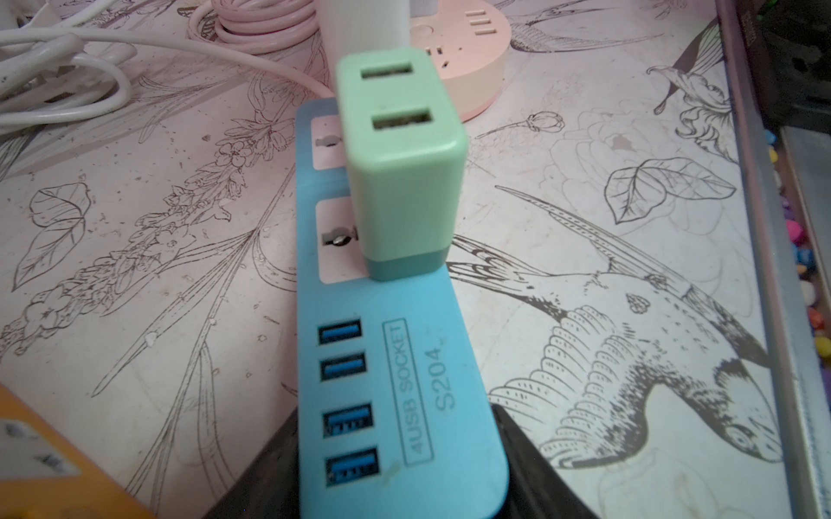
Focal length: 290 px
in the cam frame, jaws up or down toward the mint-green two-port USB charger at (405, 136)
Answer:
up
how far is the hand from the sky-blue plastic power strip at the finger tips
Answer:
3.3 centimeters
